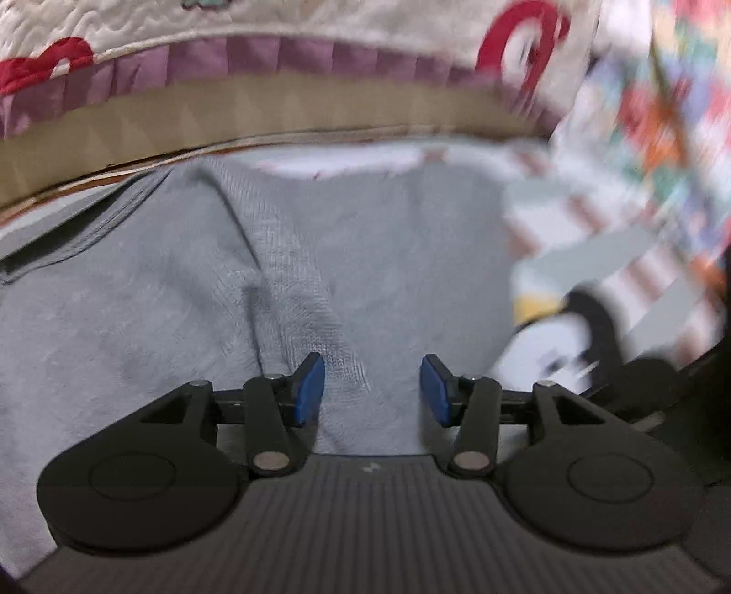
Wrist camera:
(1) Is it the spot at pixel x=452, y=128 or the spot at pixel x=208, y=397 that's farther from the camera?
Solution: spot at pixel x=452, y=128
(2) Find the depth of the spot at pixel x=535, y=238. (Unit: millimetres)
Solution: 357
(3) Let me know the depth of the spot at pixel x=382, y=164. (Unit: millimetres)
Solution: 394
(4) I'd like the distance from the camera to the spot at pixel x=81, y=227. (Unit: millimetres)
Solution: 202
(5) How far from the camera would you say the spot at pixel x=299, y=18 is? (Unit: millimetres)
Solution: 277
